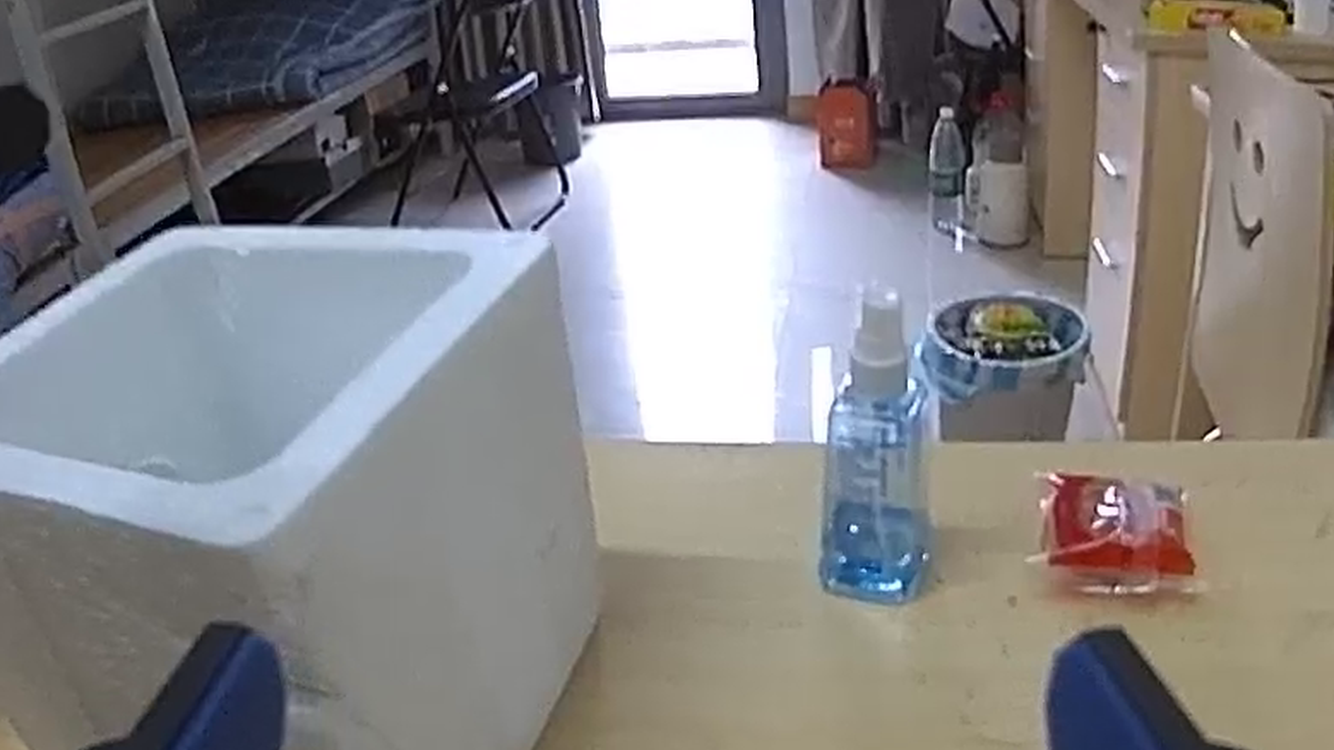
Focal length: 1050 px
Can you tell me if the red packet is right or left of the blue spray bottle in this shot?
right
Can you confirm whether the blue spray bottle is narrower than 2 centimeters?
no
